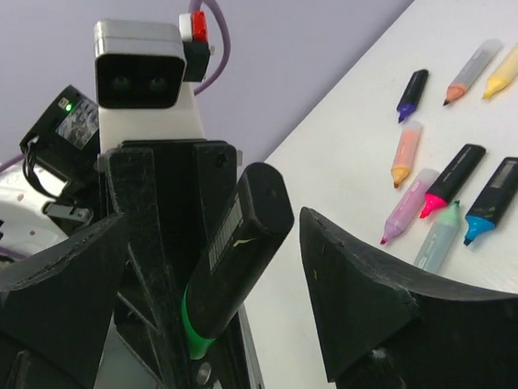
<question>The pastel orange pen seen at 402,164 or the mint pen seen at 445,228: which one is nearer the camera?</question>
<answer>the mint pen</answer>
